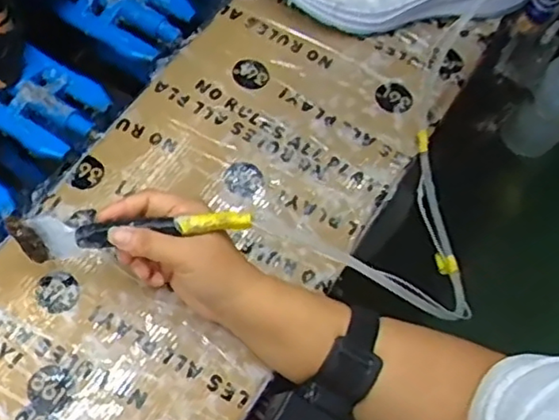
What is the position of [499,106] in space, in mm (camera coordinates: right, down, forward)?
(266, -125, 834)

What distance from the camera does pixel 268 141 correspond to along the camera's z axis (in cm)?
57.6

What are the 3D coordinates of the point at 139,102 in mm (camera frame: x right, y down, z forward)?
(-125, -95, 557)

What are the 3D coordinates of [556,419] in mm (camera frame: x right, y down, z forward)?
(140, 108, 341)

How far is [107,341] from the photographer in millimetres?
461

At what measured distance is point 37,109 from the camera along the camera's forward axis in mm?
586

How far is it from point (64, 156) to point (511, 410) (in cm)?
41.9

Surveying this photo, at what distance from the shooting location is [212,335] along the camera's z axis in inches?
18.93

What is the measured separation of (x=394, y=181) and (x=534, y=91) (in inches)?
13.25

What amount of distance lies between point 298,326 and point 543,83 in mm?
536

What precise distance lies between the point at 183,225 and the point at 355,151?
21.5cm

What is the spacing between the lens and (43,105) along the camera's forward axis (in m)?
0.586

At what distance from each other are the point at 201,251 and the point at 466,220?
2.409ft

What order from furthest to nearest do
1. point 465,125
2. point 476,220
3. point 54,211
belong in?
point 476,220
point 465,125
point 54,211

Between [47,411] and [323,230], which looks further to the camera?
[323,230]

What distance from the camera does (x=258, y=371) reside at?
476mm

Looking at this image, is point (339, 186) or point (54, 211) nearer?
point (54, 211)

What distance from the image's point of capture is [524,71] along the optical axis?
0.807 metres

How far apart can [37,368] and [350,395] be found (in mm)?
229

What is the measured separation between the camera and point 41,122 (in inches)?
23.27

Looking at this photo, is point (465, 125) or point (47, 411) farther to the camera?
point (465, 125)

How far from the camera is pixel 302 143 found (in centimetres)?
57.8

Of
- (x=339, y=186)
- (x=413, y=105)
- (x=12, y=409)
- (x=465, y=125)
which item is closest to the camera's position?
(x=12, y=409)
